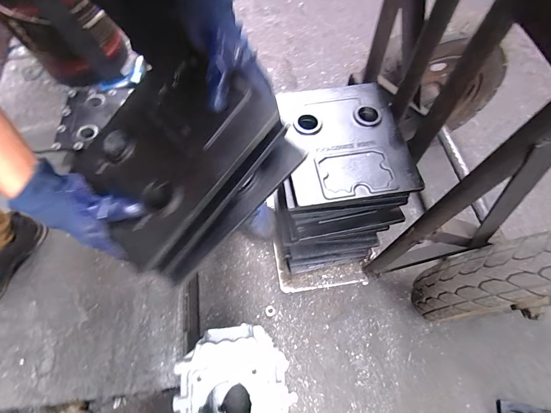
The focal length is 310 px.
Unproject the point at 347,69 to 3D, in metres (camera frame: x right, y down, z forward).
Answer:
(0.281, -0.537, 1.194)

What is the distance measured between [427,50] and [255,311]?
0.687 metres

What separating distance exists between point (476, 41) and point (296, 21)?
1116 millimetres

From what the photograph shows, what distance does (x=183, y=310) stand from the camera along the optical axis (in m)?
0.671

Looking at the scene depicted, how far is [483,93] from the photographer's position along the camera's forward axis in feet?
2.770

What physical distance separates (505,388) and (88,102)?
1267 millimetres

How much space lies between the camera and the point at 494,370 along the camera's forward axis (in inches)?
28.13

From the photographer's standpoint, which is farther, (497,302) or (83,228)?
(497,302)

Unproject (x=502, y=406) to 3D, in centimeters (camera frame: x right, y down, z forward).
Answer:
(50.4, 44.4, 67.8)

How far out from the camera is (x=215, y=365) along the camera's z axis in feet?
1.748

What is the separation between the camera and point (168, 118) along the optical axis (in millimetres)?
393

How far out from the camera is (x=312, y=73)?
1.178m

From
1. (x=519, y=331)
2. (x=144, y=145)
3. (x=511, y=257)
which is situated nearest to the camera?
(x=144, y=145)

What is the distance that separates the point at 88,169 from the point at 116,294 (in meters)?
0.373

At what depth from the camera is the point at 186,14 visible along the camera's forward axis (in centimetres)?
36.0

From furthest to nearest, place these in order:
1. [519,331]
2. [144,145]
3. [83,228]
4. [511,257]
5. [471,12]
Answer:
[519,331] > [471,12] > [511,257] > [144,145] > [83,228]

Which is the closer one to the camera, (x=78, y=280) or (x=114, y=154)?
(x=114, y=154)

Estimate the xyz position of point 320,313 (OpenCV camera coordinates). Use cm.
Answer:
(11.9, 28.3, 80.6)

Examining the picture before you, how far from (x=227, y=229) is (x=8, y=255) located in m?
0.600

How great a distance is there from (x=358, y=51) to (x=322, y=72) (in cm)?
17.6

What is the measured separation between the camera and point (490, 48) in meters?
0.344

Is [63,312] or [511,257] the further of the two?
[63,312]

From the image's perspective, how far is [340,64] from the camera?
120.2 cm
